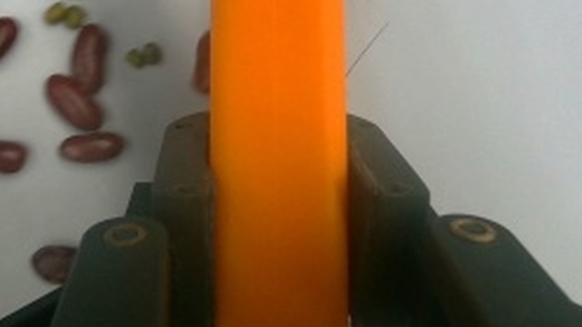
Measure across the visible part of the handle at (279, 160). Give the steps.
Actual size ~ 1.9 cm
Endpoints: (209, 162), (347, 160)
Size in the image = sqrt((347 - 209)**2 + (162 - 160)**2) = 138 px
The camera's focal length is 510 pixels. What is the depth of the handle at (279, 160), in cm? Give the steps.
Depth = focal length * actual size / size in the image = 510 * 1.9 / 138 = 7.0 cm
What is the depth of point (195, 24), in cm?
13.6
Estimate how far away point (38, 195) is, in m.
0.122
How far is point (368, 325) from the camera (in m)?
0.075
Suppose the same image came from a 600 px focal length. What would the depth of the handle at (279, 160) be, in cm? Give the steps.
Depth = focal length * actual size / size in the image = 600 * 1.9 / 138 = 8.3 cm
